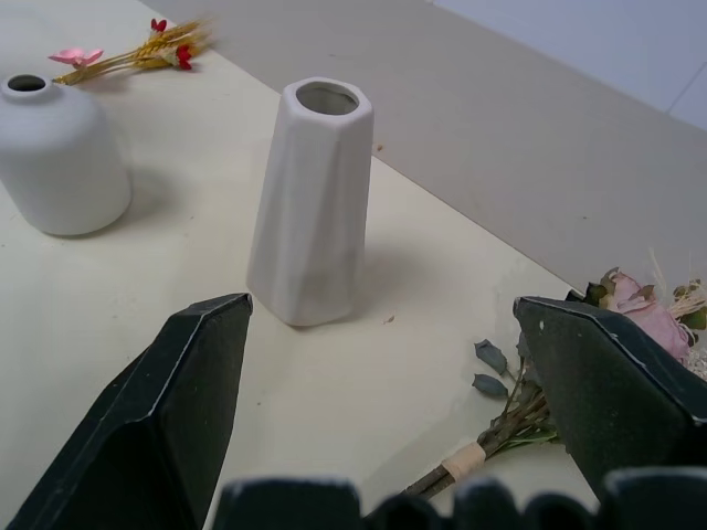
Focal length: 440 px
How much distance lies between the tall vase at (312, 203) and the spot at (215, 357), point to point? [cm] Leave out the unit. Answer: 14.8
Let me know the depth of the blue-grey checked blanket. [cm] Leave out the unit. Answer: Not in this picture.
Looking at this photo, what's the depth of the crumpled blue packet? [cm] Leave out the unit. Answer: No crumpled blue packet visible.
